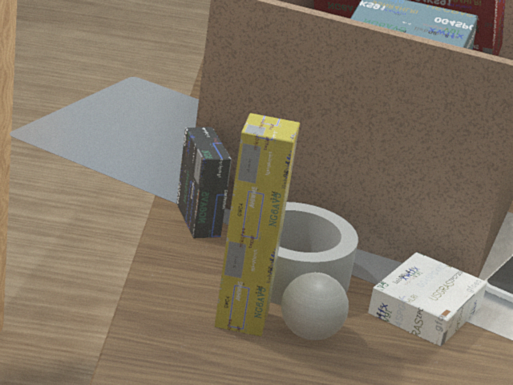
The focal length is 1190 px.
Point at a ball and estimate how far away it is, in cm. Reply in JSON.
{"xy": [314, 306], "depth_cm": 97.3}
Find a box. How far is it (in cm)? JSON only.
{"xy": [203, 182], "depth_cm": 110.1}
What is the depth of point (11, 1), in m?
1.776
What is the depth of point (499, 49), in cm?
137.0
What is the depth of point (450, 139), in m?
1.073
